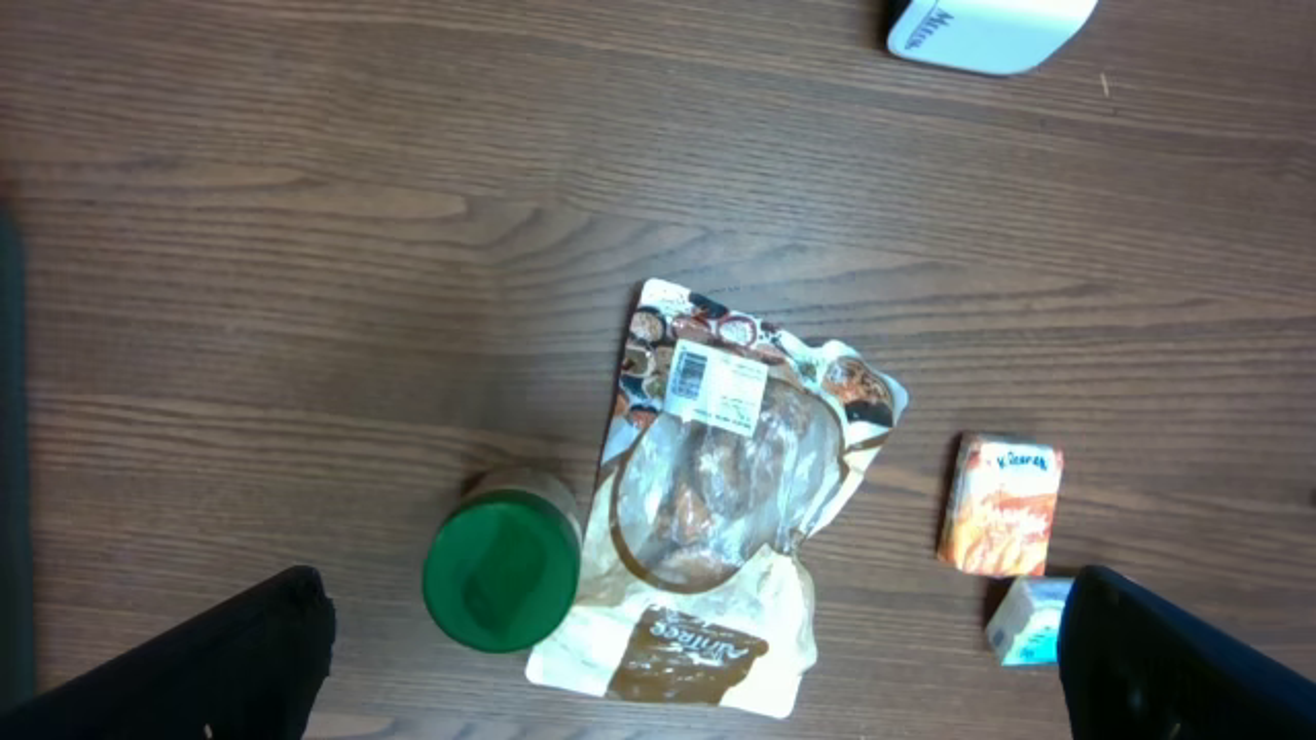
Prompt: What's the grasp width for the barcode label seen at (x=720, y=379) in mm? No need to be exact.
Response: 47 mm.

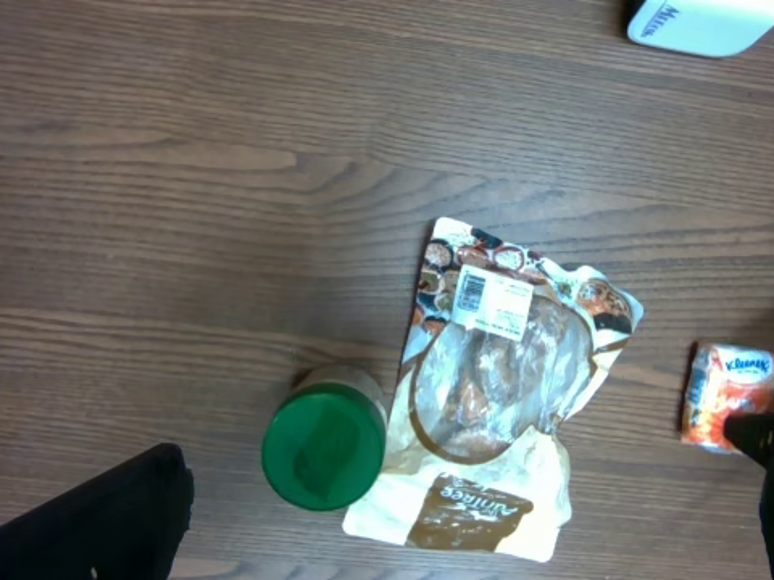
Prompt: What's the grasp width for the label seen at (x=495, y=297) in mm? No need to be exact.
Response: 48 mm.

